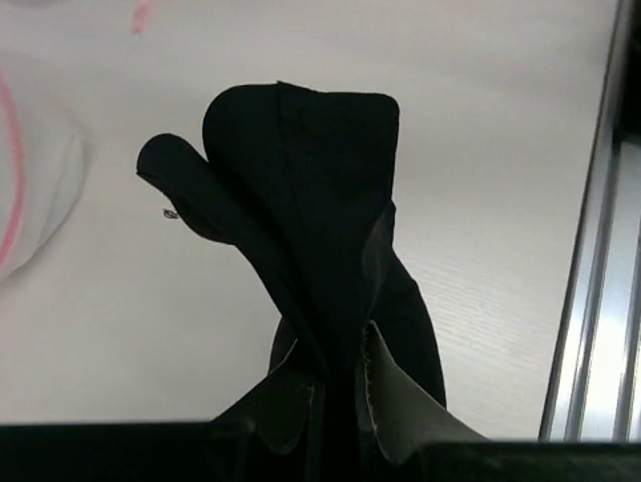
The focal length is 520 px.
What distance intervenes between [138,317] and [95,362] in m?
0.04

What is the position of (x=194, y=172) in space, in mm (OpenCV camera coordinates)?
(-31, -17, 129)

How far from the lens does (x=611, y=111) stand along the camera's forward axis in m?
0.42

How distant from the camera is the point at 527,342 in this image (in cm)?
34.0

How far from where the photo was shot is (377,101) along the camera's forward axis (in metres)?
0.15

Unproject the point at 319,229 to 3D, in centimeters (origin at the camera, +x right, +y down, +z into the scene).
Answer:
(0.0, -0.3, 12.2)

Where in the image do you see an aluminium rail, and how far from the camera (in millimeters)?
(624, 280), 358 millimeters

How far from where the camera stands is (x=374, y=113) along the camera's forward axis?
5.66 inches

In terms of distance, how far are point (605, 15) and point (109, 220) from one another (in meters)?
0.46

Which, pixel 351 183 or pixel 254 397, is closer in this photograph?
pixel 254 397

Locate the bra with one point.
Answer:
(311, 213)

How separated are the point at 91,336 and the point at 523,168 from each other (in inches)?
13.08

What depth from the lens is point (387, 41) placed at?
17.61 inches

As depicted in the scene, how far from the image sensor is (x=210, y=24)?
17.81 inches

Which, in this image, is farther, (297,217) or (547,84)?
(547,84)

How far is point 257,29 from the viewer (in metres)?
0.45

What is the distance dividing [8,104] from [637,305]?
49.0cm

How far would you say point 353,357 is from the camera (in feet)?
0.35

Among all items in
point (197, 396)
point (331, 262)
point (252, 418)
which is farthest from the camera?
point (197, 396)
